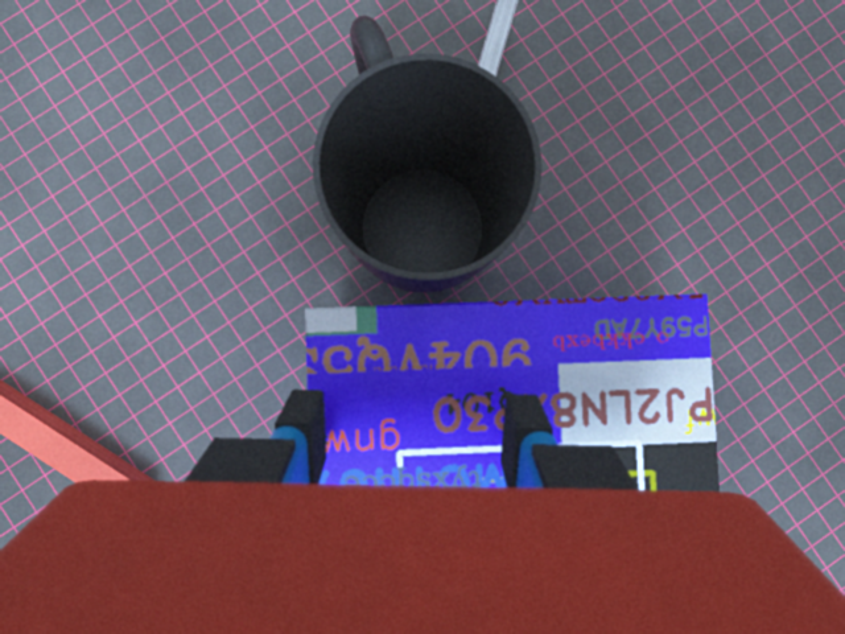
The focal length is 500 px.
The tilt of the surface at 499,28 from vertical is 90 deg.
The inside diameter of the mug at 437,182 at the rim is 6.6 cm.
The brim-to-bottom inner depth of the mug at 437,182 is 8.8 cm.
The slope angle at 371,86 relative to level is 90 deg.
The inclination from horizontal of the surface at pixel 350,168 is 88 deg.
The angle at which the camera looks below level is 87 deg.
